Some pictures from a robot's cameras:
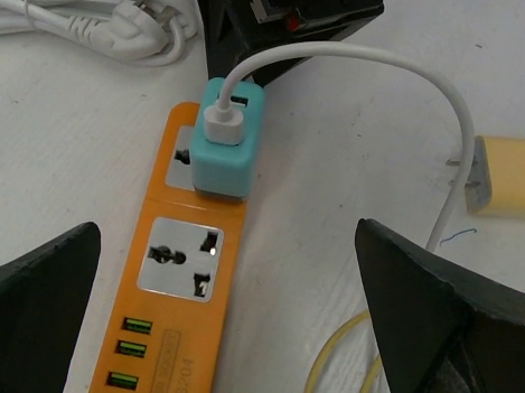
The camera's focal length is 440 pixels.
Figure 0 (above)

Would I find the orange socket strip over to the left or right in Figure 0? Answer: Left.
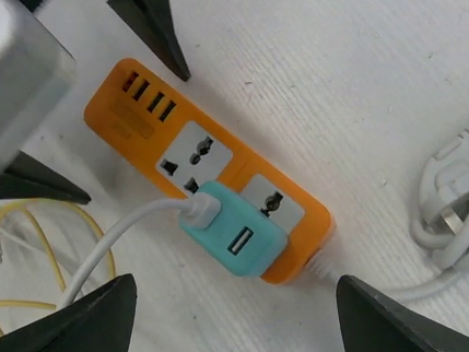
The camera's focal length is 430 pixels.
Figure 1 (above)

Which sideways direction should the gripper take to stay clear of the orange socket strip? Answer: Right.
